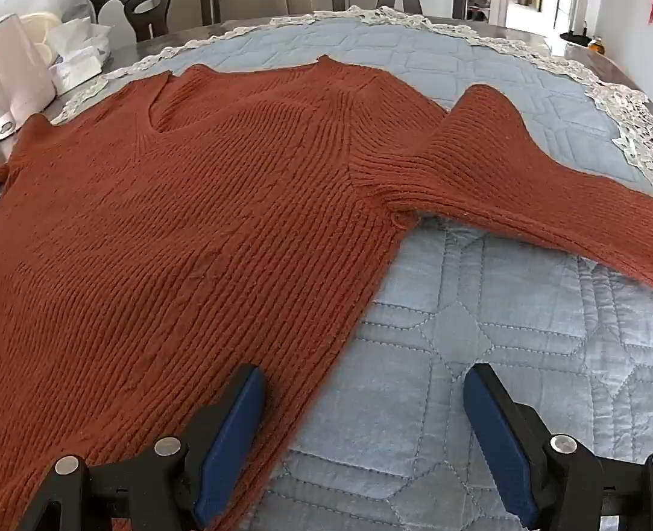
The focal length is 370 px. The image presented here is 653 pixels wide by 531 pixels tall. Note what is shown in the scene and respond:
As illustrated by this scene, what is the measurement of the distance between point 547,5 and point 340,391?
15.142 ft

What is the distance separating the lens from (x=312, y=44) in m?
0.349

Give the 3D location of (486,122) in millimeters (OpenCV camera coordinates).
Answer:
(73, -67, 153)

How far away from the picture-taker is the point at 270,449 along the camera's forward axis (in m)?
0.104

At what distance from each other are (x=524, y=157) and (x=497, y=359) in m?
0.100

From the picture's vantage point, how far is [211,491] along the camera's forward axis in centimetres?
6.7

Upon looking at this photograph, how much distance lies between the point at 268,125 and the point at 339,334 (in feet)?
0.484

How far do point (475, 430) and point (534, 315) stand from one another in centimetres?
5.5

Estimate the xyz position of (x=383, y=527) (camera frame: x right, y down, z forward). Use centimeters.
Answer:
(1.5, 7.6, 8.8)

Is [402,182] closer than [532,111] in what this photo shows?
Yes

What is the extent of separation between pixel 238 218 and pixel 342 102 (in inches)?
4.44

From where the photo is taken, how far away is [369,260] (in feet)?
0.468

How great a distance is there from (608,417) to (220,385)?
13.6cm

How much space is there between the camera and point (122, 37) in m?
0.727

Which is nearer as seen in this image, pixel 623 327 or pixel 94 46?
pixel 623 327

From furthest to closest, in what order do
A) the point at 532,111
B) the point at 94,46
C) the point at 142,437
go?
the point at 94,46, the point at 532,111, the point at 142,437

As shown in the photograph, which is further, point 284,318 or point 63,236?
point 63,236

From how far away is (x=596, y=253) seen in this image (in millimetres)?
123

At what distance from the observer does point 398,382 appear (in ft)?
0.384

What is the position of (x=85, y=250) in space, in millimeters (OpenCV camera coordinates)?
(-127, -9, 166)

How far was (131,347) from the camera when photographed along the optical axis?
12.8cm

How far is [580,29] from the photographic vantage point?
218.6 cm

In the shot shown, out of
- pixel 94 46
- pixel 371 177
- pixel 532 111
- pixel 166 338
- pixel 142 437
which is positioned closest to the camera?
pixel 142 437
